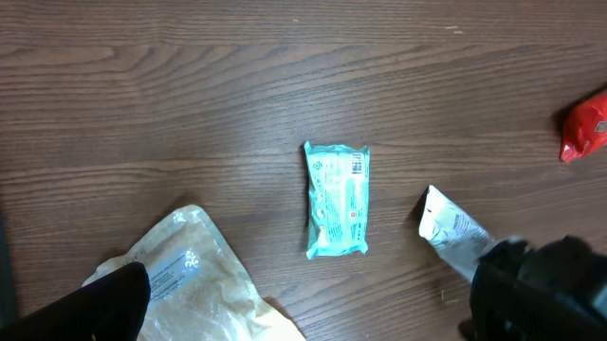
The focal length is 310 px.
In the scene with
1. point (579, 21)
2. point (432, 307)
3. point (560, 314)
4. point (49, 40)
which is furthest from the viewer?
point (579, 21)

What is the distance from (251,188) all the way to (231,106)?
0.311ft

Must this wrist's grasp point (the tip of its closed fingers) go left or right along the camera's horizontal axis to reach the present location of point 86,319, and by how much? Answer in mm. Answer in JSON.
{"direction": "left", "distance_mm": 49}

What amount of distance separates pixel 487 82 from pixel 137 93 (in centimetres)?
43.6

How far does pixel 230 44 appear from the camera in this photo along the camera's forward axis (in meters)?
0.34

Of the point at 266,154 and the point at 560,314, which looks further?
the point at 266,154

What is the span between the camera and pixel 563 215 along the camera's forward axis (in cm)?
44.8

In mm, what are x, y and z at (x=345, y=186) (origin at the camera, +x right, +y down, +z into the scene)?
(46, 17, 351)

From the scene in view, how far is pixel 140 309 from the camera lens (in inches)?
3.55

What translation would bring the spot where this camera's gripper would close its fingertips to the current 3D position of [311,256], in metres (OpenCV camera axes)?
(0.008, 0.062, 0.251)

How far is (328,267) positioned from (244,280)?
0.334 feet

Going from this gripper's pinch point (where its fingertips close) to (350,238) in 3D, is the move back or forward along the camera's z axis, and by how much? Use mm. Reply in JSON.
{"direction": "forward", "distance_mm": 255}

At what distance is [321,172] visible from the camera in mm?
344

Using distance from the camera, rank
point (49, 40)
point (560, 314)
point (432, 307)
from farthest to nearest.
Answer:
1. point (432, 307)
2. point (49, 40)
3. point (560, 314)

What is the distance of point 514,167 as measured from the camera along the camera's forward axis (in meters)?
0.43

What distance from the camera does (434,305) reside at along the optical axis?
1.339ft

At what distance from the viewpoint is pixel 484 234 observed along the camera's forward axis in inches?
14.07

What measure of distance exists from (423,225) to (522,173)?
183 millimetres

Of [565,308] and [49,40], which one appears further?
[49,40]

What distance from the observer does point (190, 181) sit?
1.114 ft

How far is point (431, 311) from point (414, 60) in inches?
12.99

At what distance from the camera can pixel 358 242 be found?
353 mm

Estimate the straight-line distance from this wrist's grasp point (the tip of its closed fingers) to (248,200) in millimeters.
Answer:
266

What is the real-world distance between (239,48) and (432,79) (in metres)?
0.25

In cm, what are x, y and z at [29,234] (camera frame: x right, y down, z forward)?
(-28.0, 6.4, 30.9)

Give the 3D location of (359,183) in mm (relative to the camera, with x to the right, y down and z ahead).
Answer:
(62, 14, 354)

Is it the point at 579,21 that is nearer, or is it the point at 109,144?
the point at 109,144
